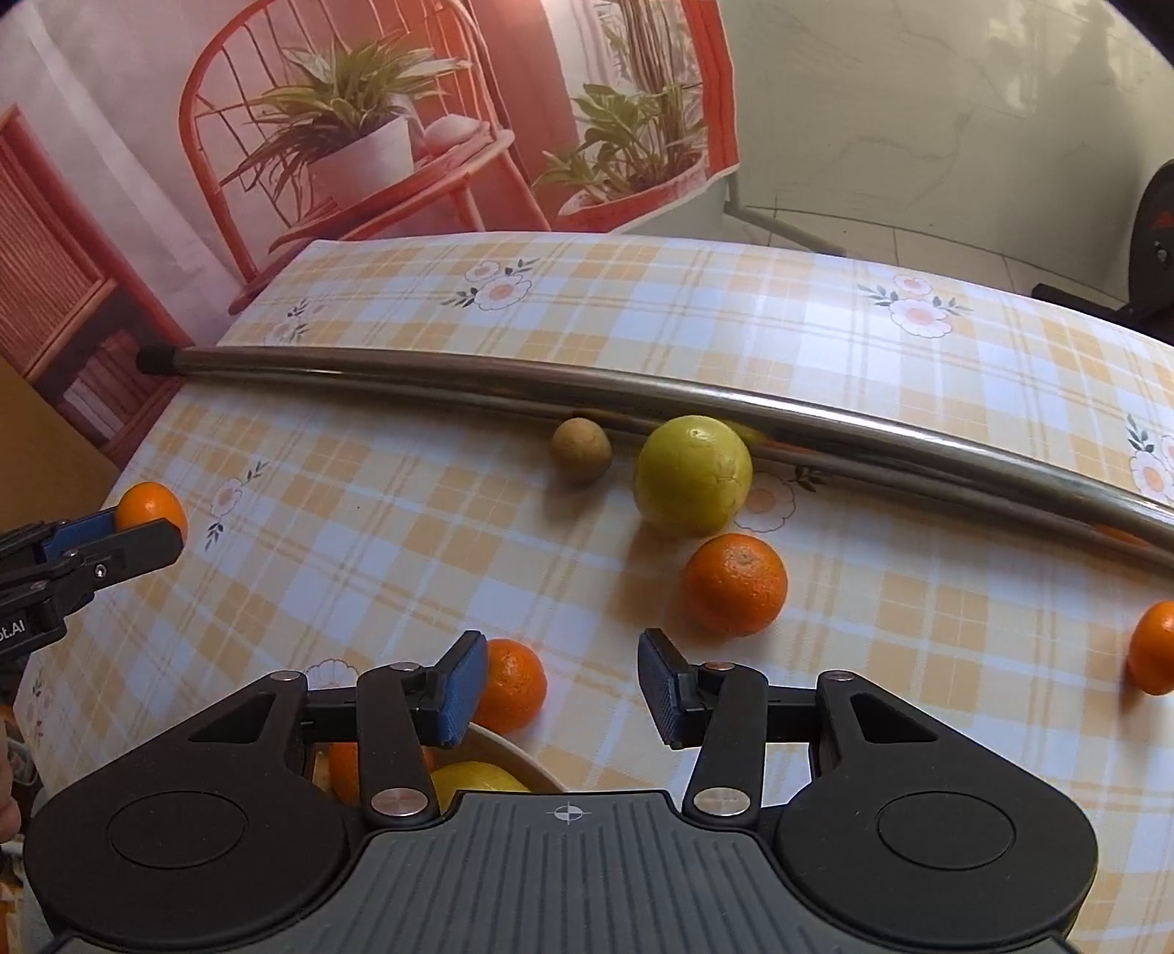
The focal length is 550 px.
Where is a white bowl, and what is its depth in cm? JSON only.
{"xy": [513, 756], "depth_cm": 16.5}
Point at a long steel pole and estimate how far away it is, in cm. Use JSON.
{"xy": [660, 398], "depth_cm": 22.7}
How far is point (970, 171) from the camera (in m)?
0.758
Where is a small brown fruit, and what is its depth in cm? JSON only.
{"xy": [580, 448], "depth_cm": 23.4}
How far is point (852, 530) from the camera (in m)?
0.202
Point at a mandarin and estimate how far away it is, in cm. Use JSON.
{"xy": [513, 685], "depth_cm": 18.2}
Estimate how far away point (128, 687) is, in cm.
25.8
